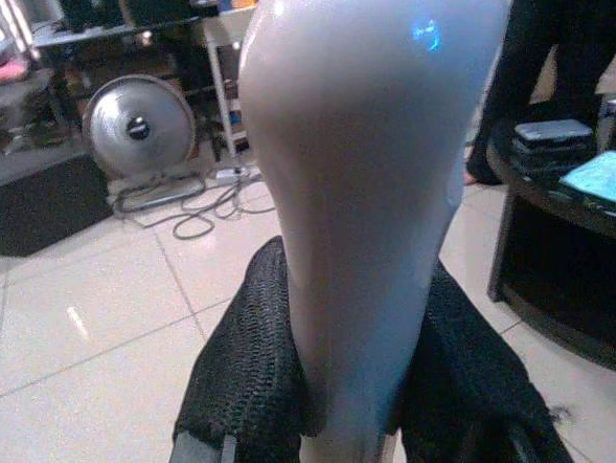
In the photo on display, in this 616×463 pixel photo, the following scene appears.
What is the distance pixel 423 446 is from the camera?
0.06m

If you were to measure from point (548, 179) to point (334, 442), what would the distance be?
3.184ft

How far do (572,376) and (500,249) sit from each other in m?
0.31

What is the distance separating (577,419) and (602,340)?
6.92 inches

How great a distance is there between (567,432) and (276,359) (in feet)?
3.24

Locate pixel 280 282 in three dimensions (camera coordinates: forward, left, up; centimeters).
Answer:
(6.5, 0.4, -0.8)

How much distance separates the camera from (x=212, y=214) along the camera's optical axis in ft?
5.22

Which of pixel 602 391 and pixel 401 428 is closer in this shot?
pixel 401 428

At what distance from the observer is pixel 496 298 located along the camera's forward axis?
108.8 cm

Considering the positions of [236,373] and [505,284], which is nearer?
[236,373]

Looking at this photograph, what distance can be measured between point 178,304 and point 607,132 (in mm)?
1187

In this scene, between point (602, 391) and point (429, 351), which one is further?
point (602, 391)

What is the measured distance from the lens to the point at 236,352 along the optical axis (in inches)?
2.28

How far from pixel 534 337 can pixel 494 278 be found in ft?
0.54

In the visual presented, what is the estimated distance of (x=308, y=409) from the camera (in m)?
0.07

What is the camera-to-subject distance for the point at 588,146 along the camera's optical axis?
0.96 metres

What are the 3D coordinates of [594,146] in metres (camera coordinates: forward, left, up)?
(0.967, -0.649, 0.193)

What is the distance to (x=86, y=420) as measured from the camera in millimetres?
937

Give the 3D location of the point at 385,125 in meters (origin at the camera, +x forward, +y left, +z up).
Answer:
(0.051, -0.009, 0.013)

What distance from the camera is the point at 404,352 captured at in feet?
0.20

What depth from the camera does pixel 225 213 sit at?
1.59 meters
